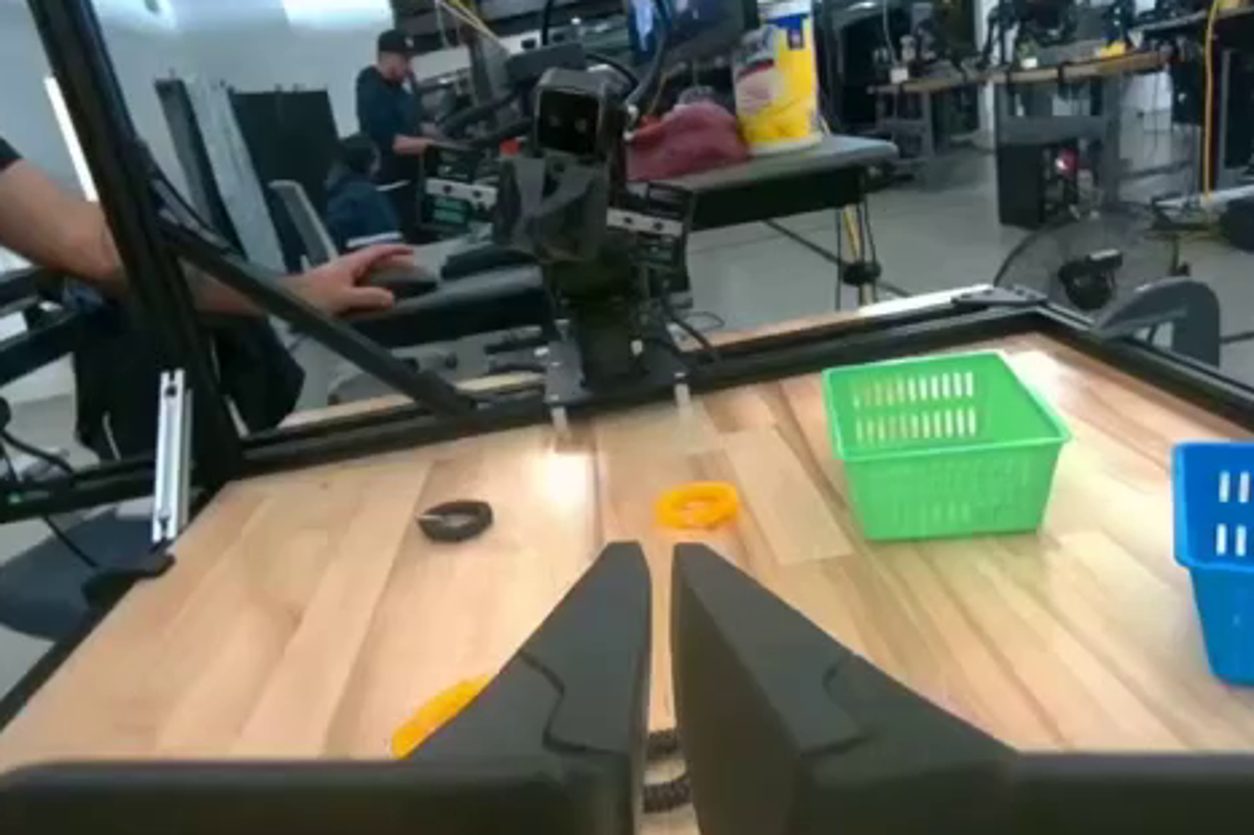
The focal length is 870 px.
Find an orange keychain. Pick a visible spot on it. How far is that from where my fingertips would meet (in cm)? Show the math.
Where the fingertips would meet: at (661, 579), depth ≈ 10.9 cm
Orange keychain: at (696, 506), depth ≈ 55.4 cm
Ahead = object depth - fingertip depth = 55.4 - 10.9 = 44.5 cm
Right of the fingertips ≈ 6.6 cm
Down from the fingertips ≈ 2.9 cm
Distance = √(ahead² + right² + down²) = √(44.5² + 6.6² + 2.9²) = 45.1 cm
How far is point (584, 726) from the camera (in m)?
0.062
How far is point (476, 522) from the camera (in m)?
0.586
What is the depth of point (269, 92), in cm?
472.8
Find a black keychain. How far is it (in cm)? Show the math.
Location: (457, 519)
Edge pixels: (418, 528), (493, 515)
Size in the image = √((493 - 418)² + (528 - 515)²) = 76 px
Real size ≈ 5.1 cm
Distance = focal length × real size / size in the image = 870 × 5.1 / 76 = 58.4 cm
